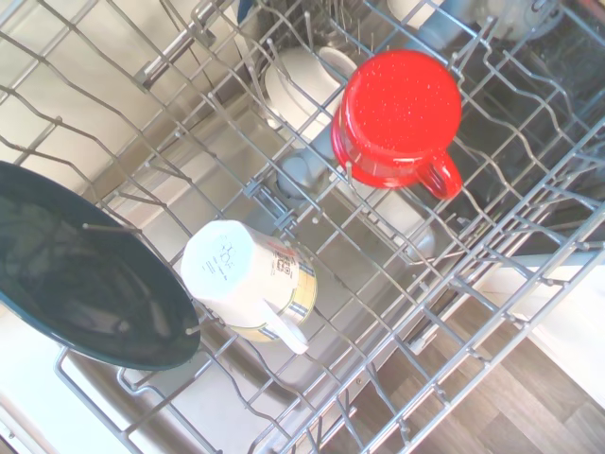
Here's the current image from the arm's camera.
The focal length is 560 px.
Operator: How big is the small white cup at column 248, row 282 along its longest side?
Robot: about 0.105 m
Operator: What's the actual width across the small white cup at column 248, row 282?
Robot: about 0.073 m
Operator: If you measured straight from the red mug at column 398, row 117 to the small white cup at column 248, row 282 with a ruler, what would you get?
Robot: about 0.148 m
